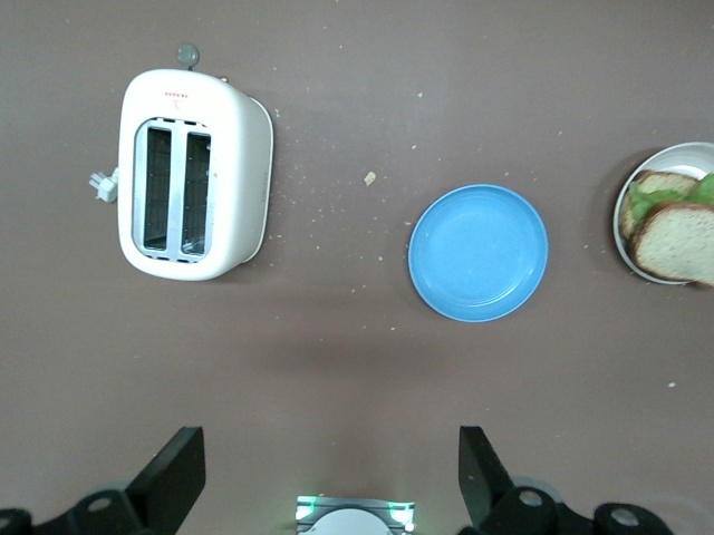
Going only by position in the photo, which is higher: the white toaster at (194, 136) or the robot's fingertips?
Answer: the white toaster at (194, 136)
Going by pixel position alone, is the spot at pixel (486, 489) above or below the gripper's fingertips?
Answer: below
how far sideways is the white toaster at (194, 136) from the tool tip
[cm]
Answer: 16.7 cm left
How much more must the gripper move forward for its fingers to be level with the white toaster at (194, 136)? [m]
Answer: 0.310 m
